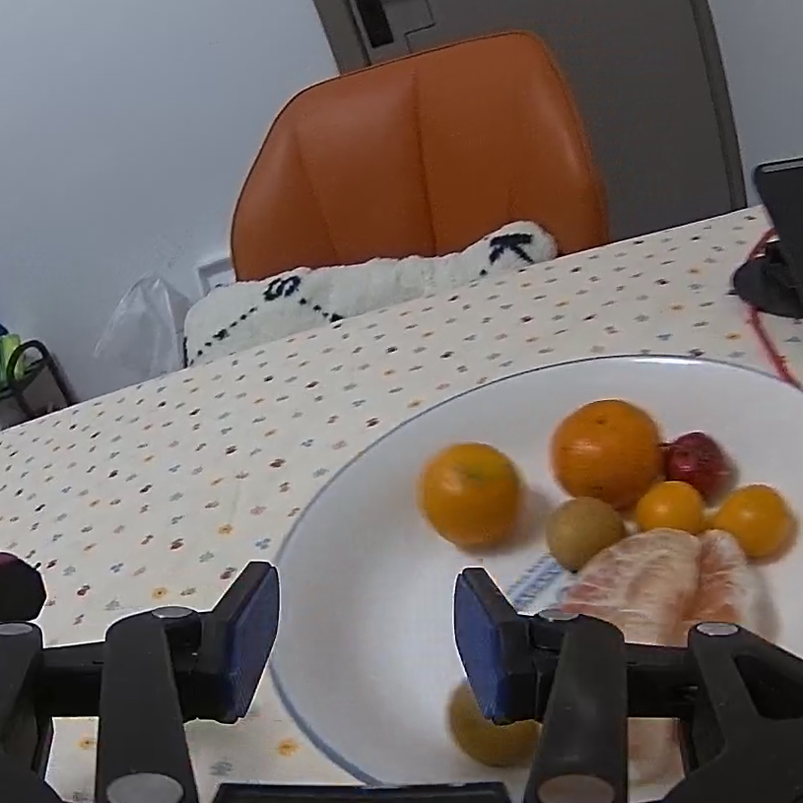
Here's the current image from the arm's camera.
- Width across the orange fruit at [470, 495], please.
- 3.7 cm.
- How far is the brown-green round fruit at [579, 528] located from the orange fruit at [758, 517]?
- 6.0 cm.
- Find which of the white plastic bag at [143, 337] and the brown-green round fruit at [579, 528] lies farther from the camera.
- The white plastic bag.
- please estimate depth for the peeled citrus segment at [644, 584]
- 20.0 cm.
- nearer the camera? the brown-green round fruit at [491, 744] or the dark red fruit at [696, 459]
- The brown-green round fruit.
